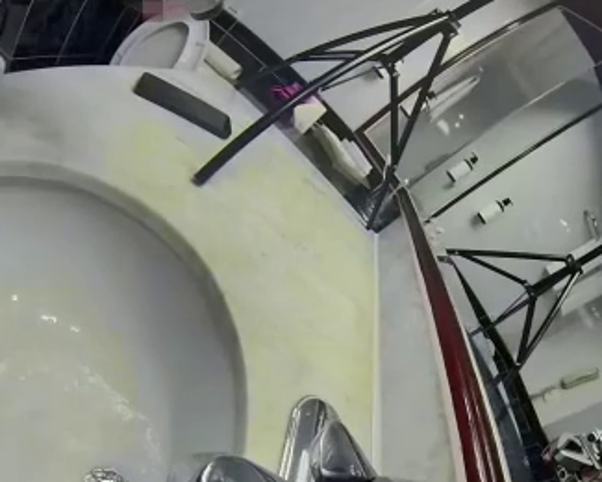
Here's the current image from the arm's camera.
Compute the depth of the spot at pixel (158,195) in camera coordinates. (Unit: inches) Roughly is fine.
12 in.

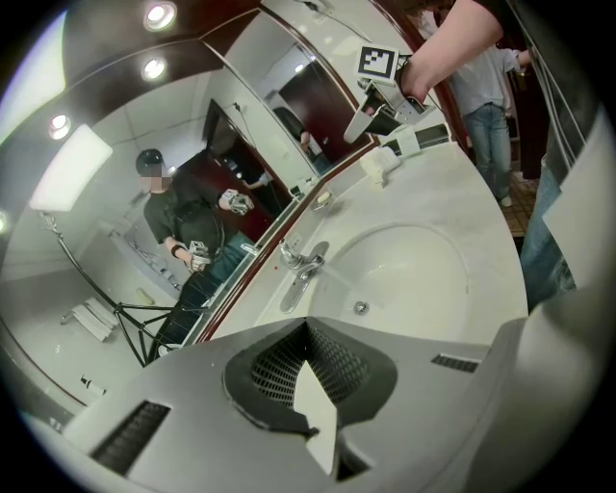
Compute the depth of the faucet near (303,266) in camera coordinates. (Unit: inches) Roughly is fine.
15 in.

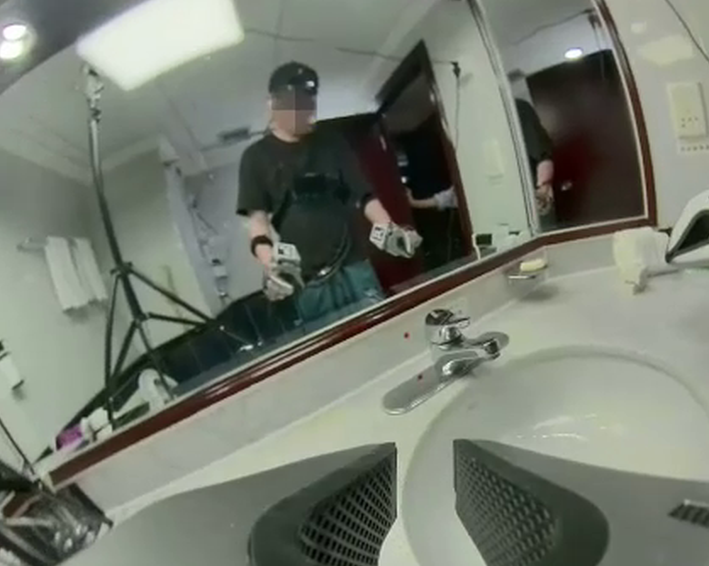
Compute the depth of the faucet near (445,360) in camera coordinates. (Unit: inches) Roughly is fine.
14 in.

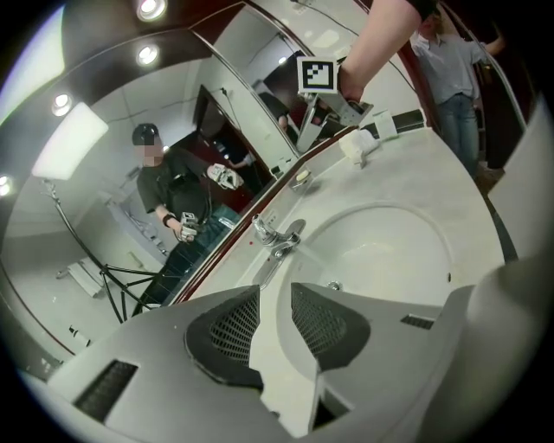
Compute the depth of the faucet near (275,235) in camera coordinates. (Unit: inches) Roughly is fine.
14 in.

